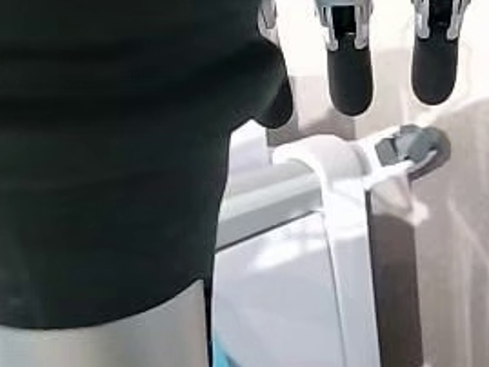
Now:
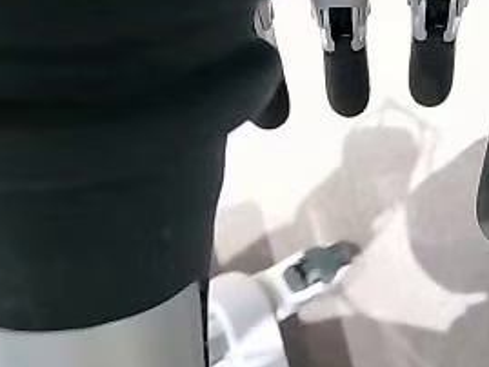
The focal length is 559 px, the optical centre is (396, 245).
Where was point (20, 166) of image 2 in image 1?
on the gripper
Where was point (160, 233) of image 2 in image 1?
on the gripper
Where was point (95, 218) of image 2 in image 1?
on the gripper
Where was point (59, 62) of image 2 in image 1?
on the gripper
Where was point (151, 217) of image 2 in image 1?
on the gripper
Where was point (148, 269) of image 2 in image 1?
on the gripper
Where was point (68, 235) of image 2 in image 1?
on the gripper
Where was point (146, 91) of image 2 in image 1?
on the gripper
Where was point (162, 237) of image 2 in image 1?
on the gripper
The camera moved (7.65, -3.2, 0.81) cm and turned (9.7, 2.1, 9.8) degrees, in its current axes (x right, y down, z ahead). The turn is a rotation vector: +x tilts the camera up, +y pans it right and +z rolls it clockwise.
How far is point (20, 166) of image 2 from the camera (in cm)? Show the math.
In image 1: it moves with the camera, so can't triangulate
Depth by eye: about 4.6 cm
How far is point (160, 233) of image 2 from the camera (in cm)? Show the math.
In image 1: it moves with the camera, so can't triangulate
Depth by eye: about 5.6 cm
